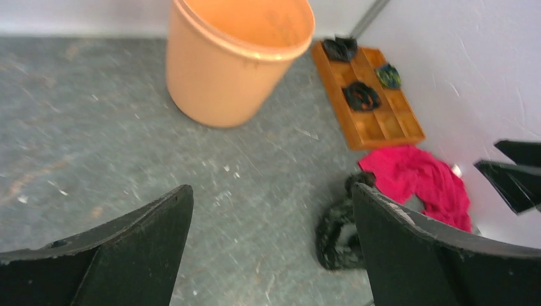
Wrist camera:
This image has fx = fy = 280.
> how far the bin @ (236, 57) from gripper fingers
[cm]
approximately 28.8cm
